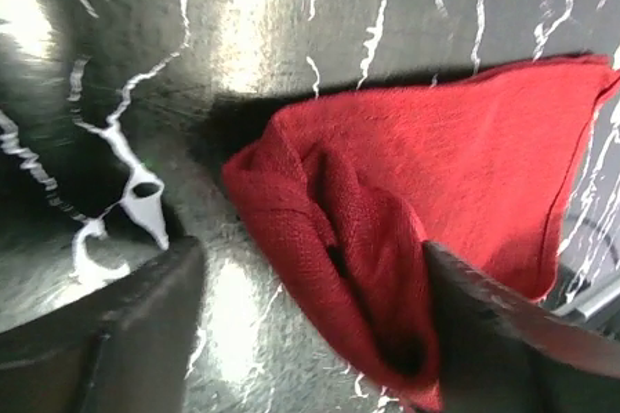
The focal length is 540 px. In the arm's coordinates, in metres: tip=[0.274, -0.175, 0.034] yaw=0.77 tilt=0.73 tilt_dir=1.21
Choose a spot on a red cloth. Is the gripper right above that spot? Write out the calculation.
Red cloth: pixel (352, 176)
Spot straight below the gripper: (312, 250)
Error right in the image ≈ 0.019 m
Error up in the image ≈ 0.015 m
Image right, in the arm's axes = (cos(yaw), sin(yaw)) = (cos(0.77), sin(0.77)) = (0.718, 0.696)
Image up, in the arm's axes = (-sin(yaw), cos(yaw)) = (-0.696, 0.718)
Move = error right × image right + error up × image up = 0.019 × (0.718, 0.696) + 0.015 × (-0.696, 0.718) = (0.003, 0.024) m
Goal = tip + move = (0.274, -0.175) + (0.003, 0.024) = (0.277, -0.151) m
Length of the move = √(0.003² + 0.024²) = 0.024 m
Lined up (within 0.02 m)? 0.024 ≥ 0.02, so no
